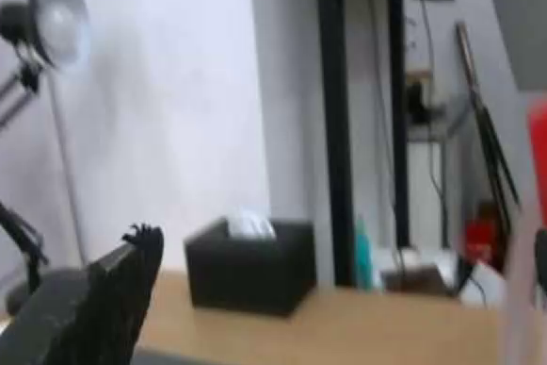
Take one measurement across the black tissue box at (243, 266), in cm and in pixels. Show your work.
Actual size ~ 22.7 cm
Edge pixels: (187, 265), (315, 269)
Size in the image = sqrt((315 - 187)**2 + (269 - 265)**2) = 128 px
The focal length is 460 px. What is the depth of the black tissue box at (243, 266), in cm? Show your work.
Distance = focal length * actual size / size in the image = 460 * 22.7 / 128 = 81.6 cm
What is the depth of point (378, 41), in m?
1.32
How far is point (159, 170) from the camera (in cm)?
95.8
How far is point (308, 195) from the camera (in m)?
1.02
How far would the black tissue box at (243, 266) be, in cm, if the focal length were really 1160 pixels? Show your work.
Distance = focal length * actual size / size in the image = 1160 * 22.7 / 128 = 205.7 cm
